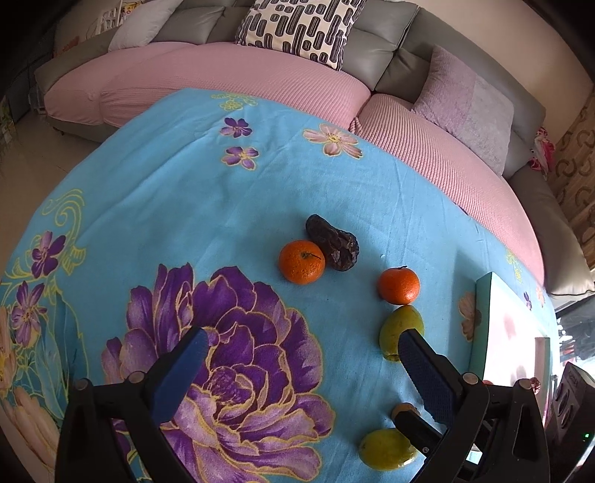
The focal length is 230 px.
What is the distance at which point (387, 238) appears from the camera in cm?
23.9

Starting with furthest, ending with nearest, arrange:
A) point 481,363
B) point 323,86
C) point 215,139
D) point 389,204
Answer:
point 323,86
point 389,204
point 215,139
point 481,363

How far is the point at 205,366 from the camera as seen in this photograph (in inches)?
5.32

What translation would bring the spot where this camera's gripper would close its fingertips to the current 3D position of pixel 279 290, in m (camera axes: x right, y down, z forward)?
(-0.017, -0.012, 0.049)

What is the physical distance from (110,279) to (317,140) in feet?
0.961

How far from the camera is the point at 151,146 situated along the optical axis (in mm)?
201

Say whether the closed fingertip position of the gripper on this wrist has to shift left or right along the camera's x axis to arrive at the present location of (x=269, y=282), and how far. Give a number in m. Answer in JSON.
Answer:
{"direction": "left", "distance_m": 0.025}

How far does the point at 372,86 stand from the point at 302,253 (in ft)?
2.869

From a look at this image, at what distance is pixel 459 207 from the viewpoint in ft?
1.103

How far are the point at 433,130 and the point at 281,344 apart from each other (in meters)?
0.672

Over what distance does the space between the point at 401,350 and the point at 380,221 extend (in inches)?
6.93

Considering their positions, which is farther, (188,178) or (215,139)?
(215,139)

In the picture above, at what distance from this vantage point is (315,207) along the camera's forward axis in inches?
8.96

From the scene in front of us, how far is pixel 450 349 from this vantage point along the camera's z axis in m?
0.198

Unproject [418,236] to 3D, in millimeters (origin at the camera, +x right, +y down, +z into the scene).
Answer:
(145, -32, 256)

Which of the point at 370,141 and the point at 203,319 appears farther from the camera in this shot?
the point at 370,141

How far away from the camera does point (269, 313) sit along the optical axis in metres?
0.168

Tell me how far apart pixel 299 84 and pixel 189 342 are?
0.531m

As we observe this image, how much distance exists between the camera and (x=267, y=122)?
0.273 metres

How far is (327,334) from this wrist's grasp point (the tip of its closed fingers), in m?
0.052

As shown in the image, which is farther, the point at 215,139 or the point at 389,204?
the point at 389,204

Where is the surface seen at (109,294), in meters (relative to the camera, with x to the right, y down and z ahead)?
(-0.149, 0.026, 0.130)

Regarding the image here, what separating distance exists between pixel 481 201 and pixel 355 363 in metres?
0.477

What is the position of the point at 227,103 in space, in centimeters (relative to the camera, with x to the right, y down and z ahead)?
(-11.4, -24.4, 27.4)

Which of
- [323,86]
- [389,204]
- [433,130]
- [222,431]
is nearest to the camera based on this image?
[222,431]

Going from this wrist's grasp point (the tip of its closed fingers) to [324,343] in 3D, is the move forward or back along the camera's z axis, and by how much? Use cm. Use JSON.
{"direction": "forward", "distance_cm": 3.7}

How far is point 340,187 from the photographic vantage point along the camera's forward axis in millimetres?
252
